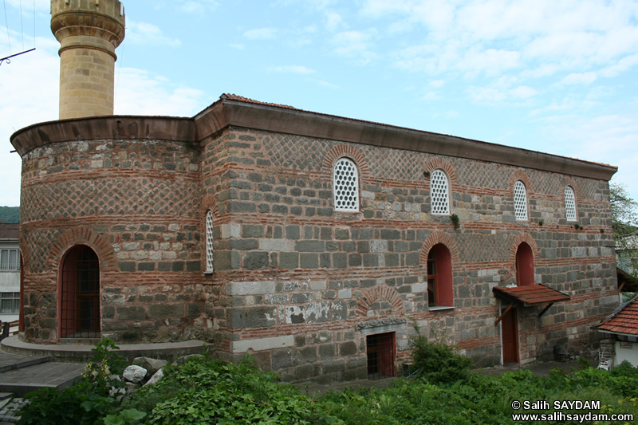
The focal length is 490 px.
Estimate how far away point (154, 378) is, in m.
7.293
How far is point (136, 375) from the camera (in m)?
7.473
